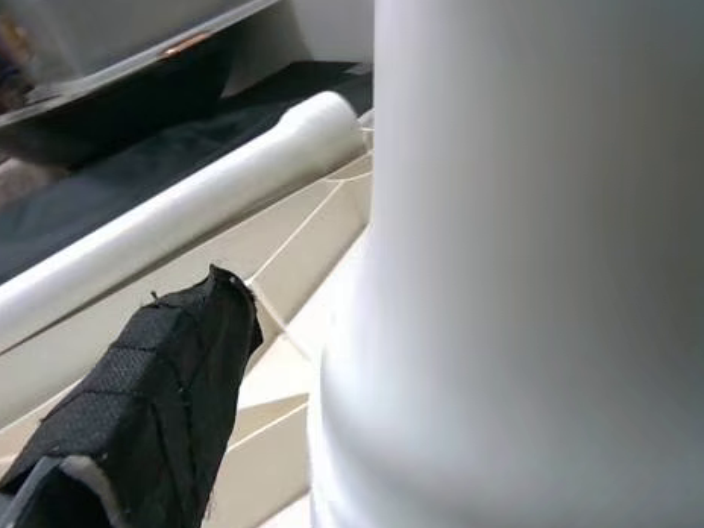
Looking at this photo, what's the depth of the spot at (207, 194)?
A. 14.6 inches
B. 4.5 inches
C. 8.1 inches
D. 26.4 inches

A. 14.6 inches

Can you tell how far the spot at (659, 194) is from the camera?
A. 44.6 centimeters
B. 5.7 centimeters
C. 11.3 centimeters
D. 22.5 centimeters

B. 5.7 centimeters

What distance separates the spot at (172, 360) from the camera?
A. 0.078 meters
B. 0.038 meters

A. 0.078 meters

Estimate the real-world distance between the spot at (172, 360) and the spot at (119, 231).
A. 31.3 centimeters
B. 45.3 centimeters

A. 31.3 centimeters

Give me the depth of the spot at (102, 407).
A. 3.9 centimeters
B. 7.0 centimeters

B. 7.0 centimeters

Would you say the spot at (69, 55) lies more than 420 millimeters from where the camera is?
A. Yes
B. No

A. Yes

